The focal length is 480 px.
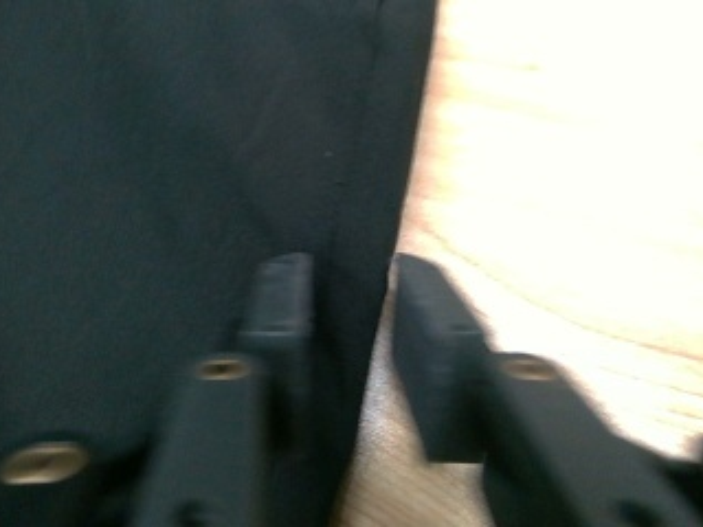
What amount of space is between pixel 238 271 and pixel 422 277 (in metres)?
0.050

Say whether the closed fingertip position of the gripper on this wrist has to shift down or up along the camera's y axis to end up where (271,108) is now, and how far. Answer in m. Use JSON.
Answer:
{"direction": "up", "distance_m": 0.050}

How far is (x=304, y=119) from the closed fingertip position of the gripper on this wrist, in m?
0.049

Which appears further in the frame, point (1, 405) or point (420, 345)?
point (1, 405)

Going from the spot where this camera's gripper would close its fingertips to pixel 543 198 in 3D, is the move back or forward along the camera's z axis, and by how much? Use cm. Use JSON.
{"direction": "forward", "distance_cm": 2.8}

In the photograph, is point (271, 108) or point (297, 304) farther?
point (271, 108)

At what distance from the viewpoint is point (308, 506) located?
94 mm

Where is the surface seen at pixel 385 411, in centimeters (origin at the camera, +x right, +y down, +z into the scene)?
(0.7, 3.1, 10.1)

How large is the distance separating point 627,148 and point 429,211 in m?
0.064

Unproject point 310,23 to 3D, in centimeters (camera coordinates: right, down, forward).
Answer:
(-1.3, -7.4, 14.7)

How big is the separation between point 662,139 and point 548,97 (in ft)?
0.110

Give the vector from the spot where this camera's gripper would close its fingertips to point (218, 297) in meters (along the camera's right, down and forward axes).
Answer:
(-0.032, 0.002, 0.004)

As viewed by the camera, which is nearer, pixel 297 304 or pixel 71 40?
pixel 297 304

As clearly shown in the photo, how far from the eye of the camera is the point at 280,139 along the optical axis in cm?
12.6

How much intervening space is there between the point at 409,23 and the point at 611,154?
7.0 centimetres

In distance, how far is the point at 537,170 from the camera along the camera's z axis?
143mm

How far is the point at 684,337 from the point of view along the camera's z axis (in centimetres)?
12.7

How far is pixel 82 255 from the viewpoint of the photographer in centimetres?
12.2

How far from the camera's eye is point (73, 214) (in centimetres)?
12.7

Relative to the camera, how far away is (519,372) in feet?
0.229

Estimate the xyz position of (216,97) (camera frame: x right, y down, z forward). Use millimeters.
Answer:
(-39, -48, 136)

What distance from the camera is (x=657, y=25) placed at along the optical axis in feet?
0.519

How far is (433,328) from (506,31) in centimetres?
12.5

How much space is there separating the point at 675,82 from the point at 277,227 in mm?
128

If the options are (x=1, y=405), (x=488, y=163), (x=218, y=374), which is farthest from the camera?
(x=488, y=163)

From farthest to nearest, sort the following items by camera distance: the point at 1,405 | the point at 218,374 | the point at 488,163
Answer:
1. the point at 488,163
2. the point at 1,405
3. the point at 218,374

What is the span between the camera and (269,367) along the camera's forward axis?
7.5 centimetres
